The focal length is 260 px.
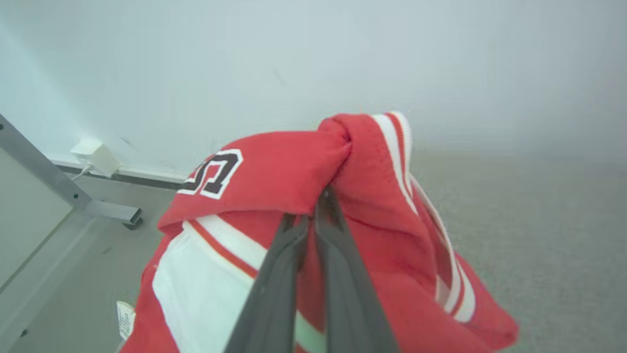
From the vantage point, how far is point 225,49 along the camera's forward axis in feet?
1.336

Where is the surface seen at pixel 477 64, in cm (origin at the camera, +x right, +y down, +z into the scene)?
(20.6, -14.0, 32.5)

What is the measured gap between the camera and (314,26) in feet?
1.145

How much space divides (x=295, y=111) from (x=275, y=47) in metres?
0.111

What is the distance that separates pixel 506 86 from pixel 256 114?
388mm

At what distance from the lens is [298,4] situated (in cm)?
33.4

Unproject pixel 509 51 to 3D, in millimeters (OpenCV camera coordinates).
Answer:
(233, -148, 304)

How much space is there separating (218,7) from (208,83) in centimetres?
13.6

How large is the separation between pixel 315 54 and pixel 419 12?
14.4 cm

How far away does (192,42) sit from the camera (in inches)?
16.02

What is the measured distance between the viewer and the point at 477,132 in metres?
0.390

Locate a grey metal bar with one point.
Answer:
[45,179]

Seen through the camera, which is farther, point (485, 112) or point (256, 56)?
point (256, 56)

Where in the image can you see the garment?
(281, 167)

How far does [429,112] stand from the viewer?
39.0cm

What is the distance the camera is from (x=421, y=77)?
0.357 meters

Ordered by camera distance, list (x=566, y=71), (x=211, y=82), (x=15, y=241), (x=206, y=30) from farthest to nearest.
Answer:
(x=15, y=241)
(x=211, y=82)
(x=206, y=30)
(x=566, y=71)

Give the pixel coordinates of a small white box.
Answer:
(95, 156)

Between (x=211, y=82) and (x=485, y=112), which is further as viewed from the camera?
(x=211, y=82)

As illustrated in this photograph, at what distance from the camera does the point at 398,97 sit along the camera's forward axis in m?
0.387
